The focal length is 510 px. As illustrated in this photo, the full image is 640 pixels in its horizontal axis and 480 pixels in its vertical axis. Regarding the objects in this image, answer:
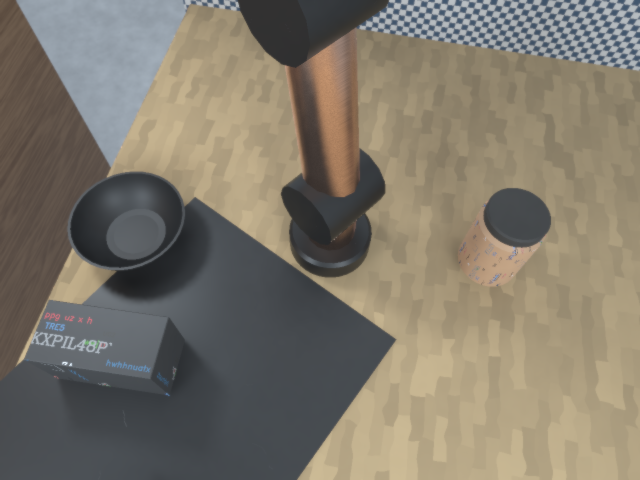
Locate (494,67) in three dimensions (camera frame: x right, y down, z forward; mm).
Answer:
(268, -265, 784)

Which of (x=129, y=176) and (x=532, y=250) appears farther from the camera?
(x=129, y=176)

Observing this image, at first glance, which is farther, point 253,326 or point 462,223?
point 462,223

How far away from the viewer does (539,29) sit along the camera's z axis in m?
0.759

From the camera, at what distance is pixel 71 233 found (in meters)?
0.586

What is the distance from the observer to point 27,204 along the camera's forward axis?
1065 millimetres

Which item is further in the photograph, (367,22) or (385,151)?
(367,22)

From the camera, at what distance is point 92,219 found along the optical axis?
62.0 cm

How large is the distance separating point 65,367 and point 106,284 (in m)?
0.134

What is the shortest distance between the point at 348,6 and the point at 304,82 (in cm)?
7.0

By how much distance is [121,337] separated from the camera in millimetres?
493

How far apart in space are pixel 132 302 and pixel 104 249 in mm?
77

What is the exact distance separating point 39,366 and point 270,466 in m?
0.248

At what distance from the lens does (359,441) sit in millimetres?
524

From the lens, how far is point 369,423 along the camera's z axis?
533mm

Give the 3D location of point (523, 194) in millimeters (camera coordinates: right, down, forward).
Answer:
(214, -48, 537)

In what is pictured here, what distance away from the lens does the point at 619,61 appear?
780 millimetres
